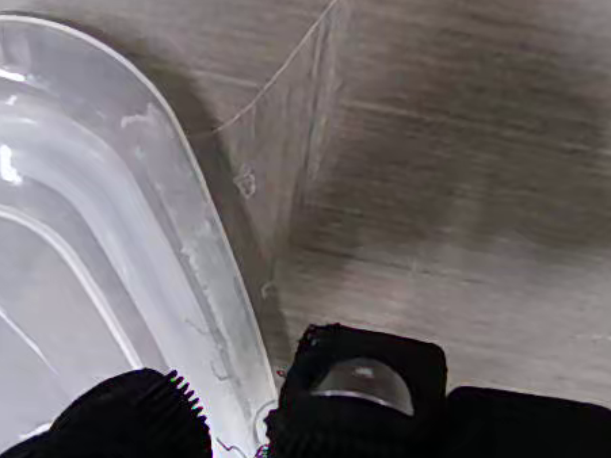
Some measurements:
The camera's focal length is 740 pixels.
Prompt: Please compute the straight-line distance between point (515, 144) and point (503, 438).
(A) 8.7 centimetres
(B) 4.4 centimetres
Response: (B)

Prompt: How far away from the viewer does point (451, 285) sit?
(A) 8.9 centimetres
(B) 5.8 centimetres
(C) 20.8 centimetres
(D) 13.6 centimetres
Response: (D)

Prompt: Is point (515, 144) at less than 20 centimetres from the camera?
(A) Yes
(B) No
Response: (A)

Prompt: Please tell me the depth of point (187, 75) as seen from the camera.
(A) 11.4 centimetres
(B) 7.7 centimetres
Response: (A)

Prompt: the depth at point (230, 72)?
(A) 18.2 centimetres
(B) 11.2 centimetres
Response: (B)

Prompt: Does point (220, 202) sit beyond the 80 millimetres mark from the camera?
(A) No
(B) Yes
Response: (B)

